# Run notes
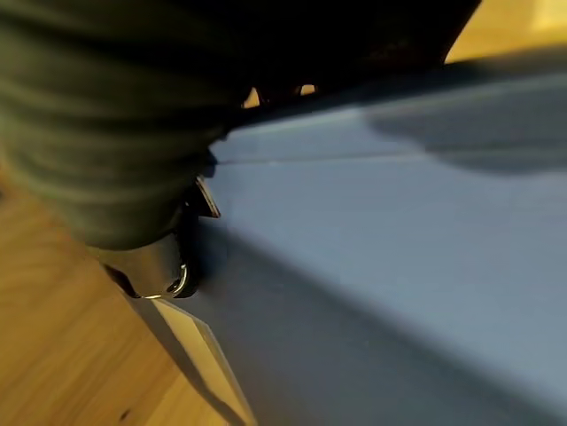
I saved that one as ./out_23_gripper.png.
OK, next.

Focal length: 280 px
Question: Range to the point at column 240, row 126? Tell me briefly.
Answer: Maybe 0.061 metres.

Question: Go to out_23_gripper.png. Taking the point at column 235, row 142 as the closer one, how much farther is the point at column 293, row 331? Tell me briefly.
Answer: Just about 0.035 metres.

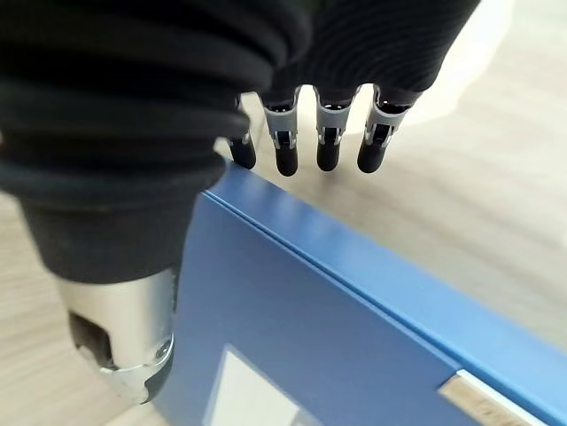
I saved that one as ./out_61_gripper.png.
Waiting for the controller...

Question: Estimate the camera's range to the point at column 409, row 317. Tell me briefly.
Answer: 0.083 metres.

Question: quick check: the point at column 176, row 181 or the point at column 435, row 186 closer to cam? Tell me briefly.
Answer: The point at column 176, row 181.

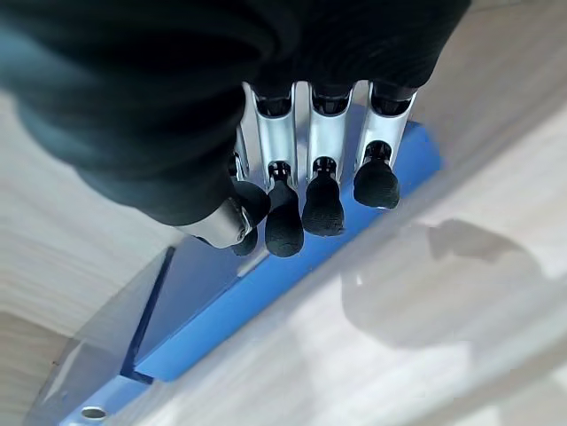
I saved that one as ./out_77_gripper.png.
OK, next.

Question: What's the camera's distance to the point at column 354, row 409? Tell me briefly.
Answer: Depth: 0.192 metres.

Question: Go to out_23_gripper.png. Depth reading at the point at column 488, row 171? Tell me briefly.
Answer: About 0.043 metres.

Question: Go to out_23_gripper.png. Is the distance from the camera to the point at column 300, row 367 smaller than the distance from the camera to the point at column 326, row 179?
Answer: no

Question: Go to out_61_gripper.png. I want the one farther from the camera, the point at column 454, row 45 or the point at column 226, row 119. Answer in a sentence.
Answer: My answer is the point at column 454, row 45.

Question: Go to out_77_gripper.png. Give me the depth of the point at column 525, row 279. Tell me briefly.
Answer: Close to 0.174 metres.

